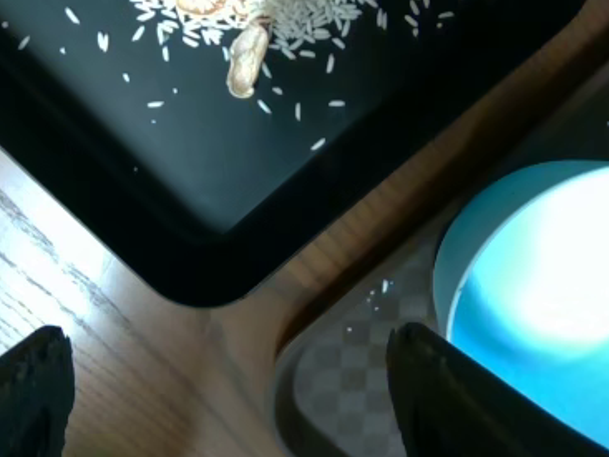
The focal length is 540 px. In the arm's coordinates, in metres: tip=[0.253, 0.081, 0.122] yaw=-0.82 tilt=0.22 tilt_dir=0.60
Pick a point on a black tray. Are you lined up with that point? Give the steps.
Black tray: pixel (201, 188)
Going straight down, the gripper lands at: (214, 167)
Offset right in the image ≈ -0.005 m
Offset up in the image ≈ -0.009 m
Image right, in the arm's axes = (cos(yaw), sin(yaw)) = (cos(-0.82), sin(-0.82)) = (0.682, -0.731)
Image up, in the arm's axes = (-sin(yaw), cos(yaw)) = (0.731, 0.682)
Move = offset right × image right + offset up × image up = -0.005 × (0.682, -0.731) + (-0.009) × (0.731, 0.682) = (-0.010, -0.002) m
New position = tip + move = (0.253, 0.081) + (-0.010, -0.002) = (0.243, 0.079) m
Length of the move = √((-0.010)² + (-0.002)²) = 0.010 m
Lined up (within 0.02 m)? 0.010 < 0.02, so yes
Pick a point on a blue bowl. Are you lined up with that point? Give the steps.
Blue bowl: pixel (593, 275)
Going straight down, the gripper lands at: (214, 167)
Offset right in the image ≈ 0.164 m
Offset up in the image ≈ -0.047 m
Image right, in the arm's axes = (cos(yaw), sin(yaw)) = (cos(-0.82), sin(-0.82)) = (0.682, -0.731)
Image up, in the arm's axes = (-sin(yaw), cos(yaw)) = (0.731, 0.682)
Move = offset right × image right + offset up × image up = 0.164 × (0.682, -0.731) + (-0.047) × (0.731, 0.682) = (0.077, -0.152) m
New position = tip + move = (0.253, 0.081) + (0.077, -0.152) = (0.330, -0.071) m
Length of the move = √(0.077² + (-0.152)²) = 0.170 m
Lined up (within 0.02 m)? 0.170 ≥ 0.02, so no
